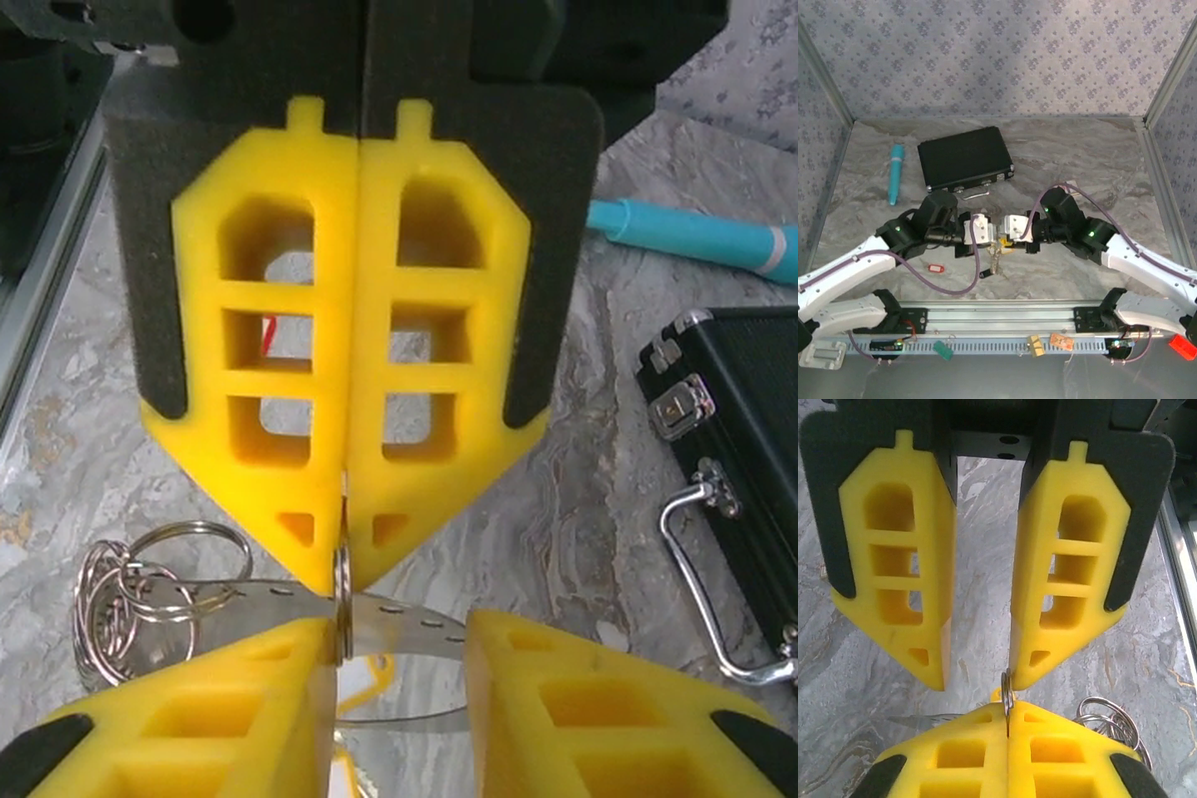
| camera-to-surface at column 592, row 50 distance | 0.094 m. |
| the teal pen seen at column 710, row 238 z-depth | 0.495 m. |
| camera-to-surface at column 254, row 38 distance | 0.066 m. |
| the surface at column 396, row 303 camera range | 0.078 m. |
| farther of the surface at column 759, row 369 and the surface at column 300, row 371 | The surface at column 759, row 369. |
